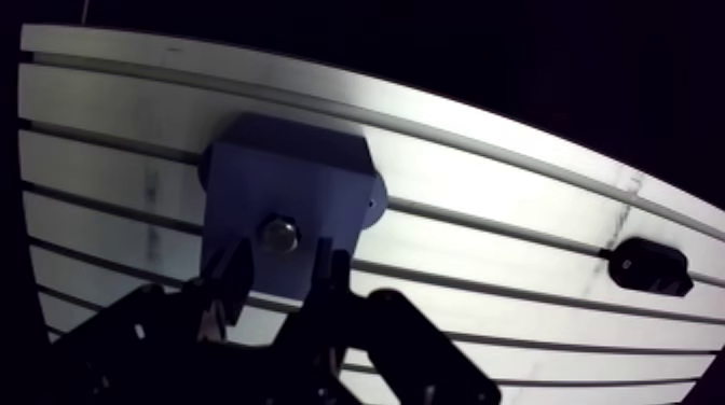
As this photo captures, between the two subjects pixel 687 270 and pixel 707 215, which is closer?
pixel 707 215

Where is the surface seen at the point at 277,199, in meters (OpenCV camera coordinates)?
(-0.036, -0.006, 0.185)

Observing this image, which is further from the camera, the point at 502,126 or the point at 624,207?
the point at 624,207

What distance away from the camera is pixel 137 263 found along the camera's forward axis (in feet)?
0.91

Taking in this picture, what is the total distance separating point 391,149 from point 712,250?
351 mm

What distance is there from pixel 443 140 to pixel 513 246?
0.10 metres

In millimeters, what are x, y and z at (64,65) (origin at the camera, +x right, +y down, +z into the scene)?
(-200, -101, 216)

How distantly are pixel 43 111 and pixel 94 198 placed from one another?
76 millimetres

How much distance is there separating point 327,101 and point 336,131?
0.02 metres

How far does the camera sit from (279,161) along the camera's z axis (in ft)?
0.58

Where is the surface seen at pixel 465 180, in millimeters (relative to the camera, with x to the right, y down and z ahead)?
(69, -21, 261)

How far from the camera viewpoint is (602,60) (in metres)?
0.23

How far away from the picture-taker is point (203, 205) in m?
0.26

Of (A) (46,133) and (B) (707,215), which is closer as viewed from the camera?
(A) (46,133)

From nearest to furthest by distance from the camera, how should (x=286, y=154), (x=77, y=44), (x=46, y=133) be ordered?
(x=286, y=154)
(x=77, y=44)
(x=46, y=133)

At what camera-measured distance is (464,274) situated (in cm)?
29.2

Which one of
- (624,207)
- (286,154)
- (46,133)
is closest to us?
(286,154)

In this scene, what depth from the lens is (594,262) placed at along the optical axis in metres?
0.30

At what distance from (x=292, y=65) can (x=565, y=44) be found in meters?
0.17

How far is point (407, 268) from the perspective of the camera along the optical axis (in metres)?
0.29

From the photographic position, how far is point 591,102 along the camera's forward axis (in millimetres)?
242

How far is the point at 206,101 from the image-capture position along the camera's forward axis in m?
0.23

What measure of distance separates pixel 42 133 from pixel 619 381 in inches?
23.80
